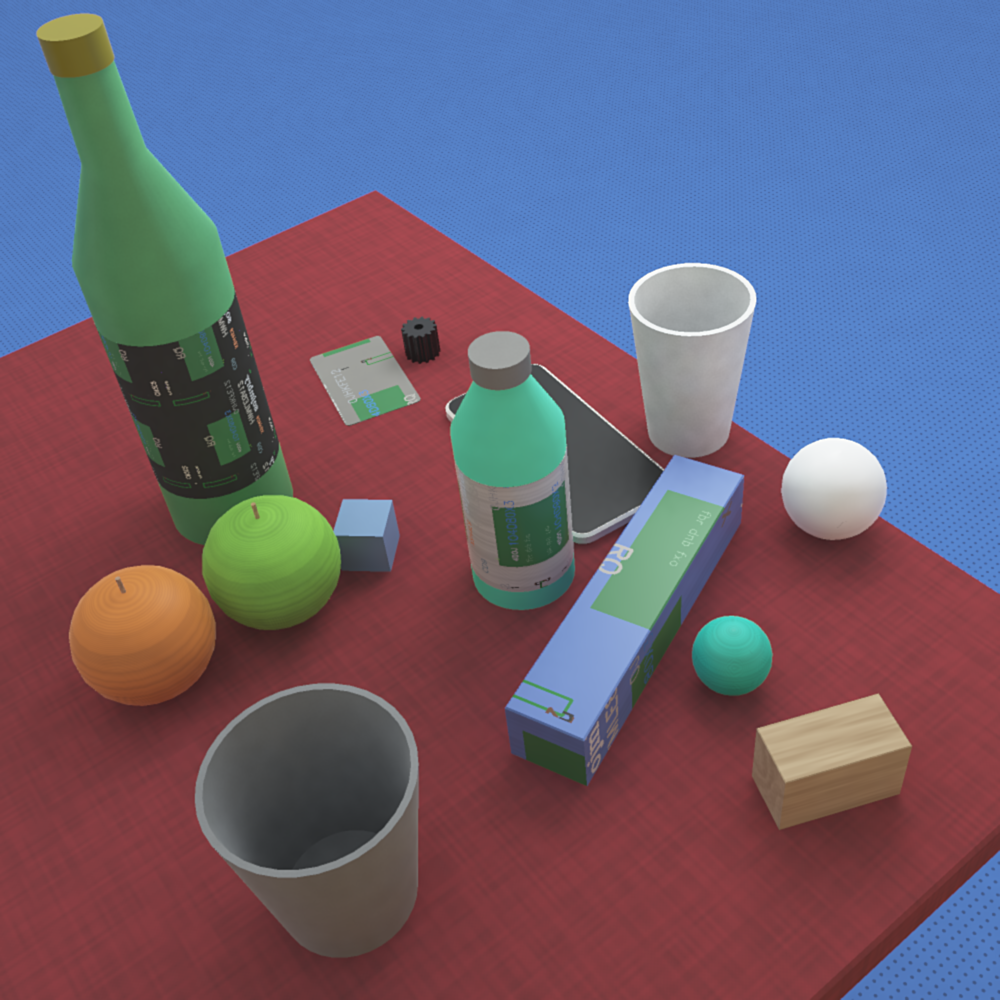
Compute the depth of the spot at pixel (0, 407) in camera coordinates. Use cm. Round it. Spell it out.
eighty-four centimetres
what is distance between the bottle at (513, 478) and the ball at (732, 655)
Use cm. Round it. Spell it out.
fourteen centimetres
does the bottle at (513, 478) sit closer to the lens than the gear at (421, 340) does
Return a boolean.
true
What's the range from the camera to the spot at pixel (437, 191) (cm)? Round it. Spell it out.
two hundred twenty-seven centimetres
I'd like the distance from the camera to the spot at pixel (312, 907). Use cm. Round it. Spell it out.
forty-seven centimetres
